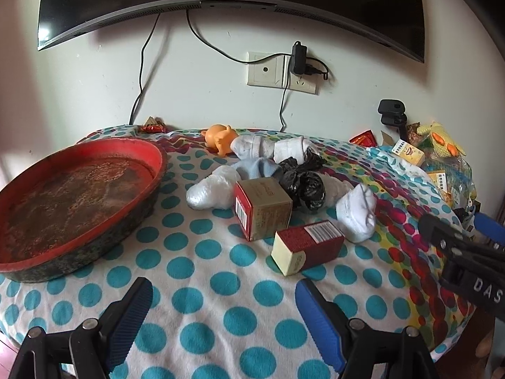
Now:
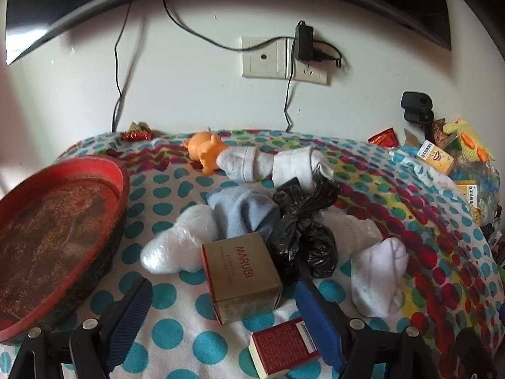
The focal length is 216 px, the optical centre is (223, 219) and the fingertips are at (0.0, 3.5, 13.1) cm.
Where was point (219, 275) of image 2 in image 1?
[251, 193]
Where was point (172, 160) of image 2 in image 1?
[191, 145]
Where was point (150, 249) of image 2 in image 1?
[194, 189]
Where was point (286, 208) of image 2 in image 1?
[287, 169]
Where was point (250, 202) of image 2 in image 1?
[264, 162]
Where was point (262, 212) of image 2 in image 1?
[272, 169]
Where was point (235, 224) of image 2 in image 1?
[255, 174]
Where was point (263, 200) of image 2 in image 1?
[272, 163]
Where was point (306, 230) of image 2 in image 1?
[304, 174]
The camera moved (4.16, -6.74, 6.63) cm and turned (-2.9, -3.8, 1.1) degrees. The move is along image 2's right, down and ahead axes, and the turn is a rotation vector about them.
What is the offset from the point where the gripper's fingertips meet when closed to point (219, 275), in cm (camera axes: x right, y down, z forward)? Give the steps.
In image 1: (251, 193)
Lens distortion: small
Corrected for the turn = (251, 193) rotated by (2.9, 3.8, -1.1) degrees = (265, 181)
Shift in y = 181 − 275 = -94 px
Pixels from centre = 181 − 219 = -38 px
Depth = (focal length × move down − pixels from centre × move ahead) ÷ shift = (216 × (-6.74) − (-38) × 6.63) ÷ (-94) = (-1455.84 − (-251.94)) ÷ (-94) = -1203.9 ÷ (-94) = 12.8 cm
Right of the camera = (x − centre x) × depth ÷ focal length = (219 − 223) × 12.8 ÷ 216 = -0.2 cm
Down from the camera = (y − centre y) × depth ÷ focal length = (275 − 219) × 12.8 ÷ 216 = 3.3 cm
Offset = (right, down, depth) − fingertips = (-0.2, 3.3, 12.8) − (0.0, 3.5, 13.1) = (-0.2, -0.2, -0.3) cm
Between the fingers? yes
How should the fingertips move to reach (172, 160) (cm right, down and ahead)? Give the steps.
In image 1: (191, 145)
Lens distortion: small
Corrected for the turn = (191, 145) rotated by (2.9, 3.8, -1.1) degrees = (204, 134)
Shift in x = 204 − 172 = 32 px
Pixels from centre = 204 − 223 = -19 px
Depth = (focal length × move right − pixels from centre × move ahead) ÷ shift = (216 × 4.16 − (-19) × 6.63) ÷ 32 = (898.56 − (-125.97)) ÷ 32 = 1024.53 ÷ 32 = 32.0 cm
Right of the camera ≈ -7.9 cm
Down from the camera ≈ -9.1 cm
Offset = (right, down, depth) − fingertips = (-7.9, -9.1, 32.0) − (0.0, 3.5, 13.1) = (-7.9, -12.6, 18.9) cm
Between the fingers? no
